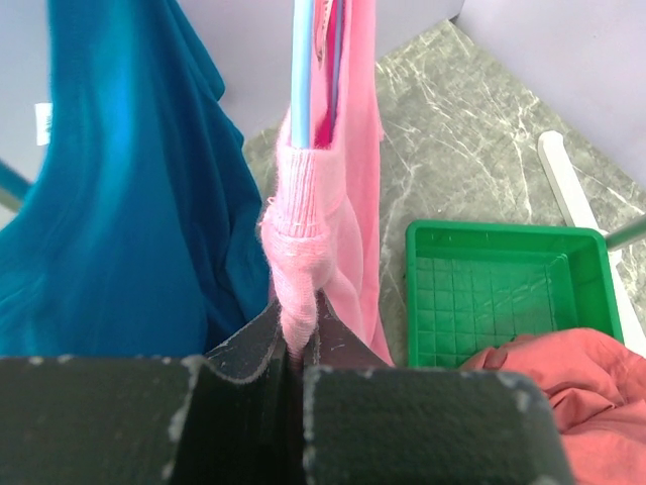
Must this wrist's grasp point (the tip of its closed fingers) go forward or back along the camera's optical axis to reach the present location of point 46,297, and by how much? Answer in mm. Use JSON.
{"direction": "back", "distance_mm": 19}

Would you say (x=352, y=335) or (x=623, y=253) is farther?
(x=623, y=253)

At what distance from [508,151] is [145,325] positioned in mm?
571

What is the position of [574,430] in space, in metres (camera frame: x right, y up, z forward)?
(0.234, -0.172, 0.361)

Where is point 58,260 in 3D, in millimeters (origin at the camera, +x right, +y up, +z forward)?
(-93, -5, 138)

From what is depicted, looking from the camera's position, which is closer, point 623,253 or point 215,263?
point 215,263

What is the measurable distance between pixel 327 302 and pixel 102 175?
0.407ft

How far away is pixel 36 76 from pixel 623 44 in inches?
27.52

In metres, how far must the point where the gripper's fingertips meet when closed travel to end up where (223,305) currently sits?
0.36

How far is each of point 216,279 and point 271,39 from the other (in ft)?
1.02

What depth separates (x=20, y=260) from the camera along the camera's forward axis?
124mm

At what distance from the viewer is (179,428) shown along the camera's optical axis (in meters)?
0.03

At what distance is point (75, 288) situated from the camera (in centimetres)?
14.4

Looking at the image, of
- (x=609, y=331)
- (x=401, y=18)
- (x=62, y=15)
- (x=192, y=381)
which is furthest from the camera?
(x=401, y=18)

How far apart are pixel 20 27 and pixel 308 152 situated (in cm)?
41.4

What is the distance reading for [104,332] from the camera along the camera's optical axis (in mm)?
172

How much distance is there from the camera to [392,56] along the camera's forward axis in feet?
2.19

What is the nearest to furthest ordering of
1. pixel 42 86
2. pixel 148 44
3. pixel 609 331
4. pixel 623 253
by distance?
pixel 148 44 → pixel 42 86 → pixel 609 331 → pixel 623 253

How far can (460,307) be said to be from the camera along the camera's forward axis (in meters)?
0.52

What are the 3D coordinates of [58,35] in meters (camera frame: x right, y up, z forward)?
(-0.121, 0.096, 0.179)

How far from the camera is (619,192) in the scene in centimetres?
57.7

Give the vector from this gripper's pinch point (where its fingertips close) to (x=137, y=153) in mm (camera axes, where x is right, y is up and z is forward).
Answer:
(-88, 65, 52)

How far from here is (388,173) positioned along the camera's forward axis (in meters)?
0.59

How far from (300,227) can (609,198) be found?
657 millimetres

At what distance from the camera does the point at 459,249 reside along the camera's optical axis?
1.764 ft

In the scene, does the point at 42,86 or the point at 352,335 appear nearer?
the point at 352,335

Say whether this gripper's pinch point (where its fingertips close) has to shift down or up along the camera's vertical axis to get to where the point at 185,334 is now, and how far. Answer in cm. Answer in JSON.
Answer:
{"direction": "down", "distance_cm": 5.8}
